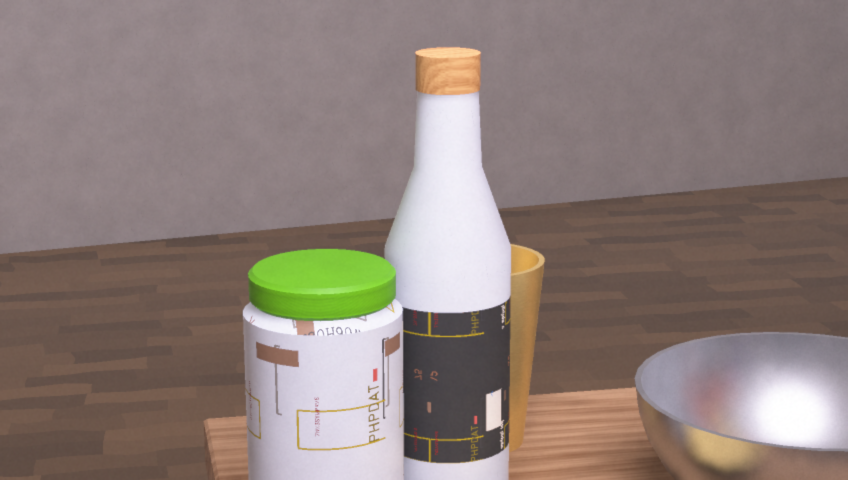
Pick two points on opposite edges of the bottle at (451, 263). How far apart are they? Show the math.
Actual size ≈ 5.6 cm
Edge pixels: (390, 263), (510, 263)
Apparent size = 510 − 390 = 120 px
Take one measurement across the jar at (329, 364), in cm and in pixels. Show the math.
Actual size ≈ 7.1 cm
Edge pixels: (245, 365), (402, 364)
Apparent size = √((402 − 245)² + (365 − 364)²) = 157 px
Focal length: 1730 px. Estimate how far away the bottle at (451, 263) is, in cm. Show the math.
Distance from the camera = focal length × actual size / apparent size = 1730 × 5.6 / 120 = 80.7 cm
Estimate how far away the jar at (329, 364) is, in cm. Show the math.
Distance from the camera = focal length × actual size / apparent size = 1730 × 7.1 / 157 = 78.2 cm
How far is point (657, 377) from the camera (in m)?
0.886
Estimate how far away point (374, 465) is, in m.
0.779
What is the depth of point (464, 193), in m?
0.794
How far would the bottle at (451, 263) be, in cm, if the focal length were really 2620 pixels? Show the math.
Distance from the camera = focal length × actual size / apparent size = 2620 × 5.6 / 120 = 122.3 cm
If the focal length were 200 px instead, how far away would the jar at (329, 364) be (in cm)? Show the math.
Distance from the camera = focal length × actual size / apparent size = 200 × 7.1 / 157 = 9.0 cm
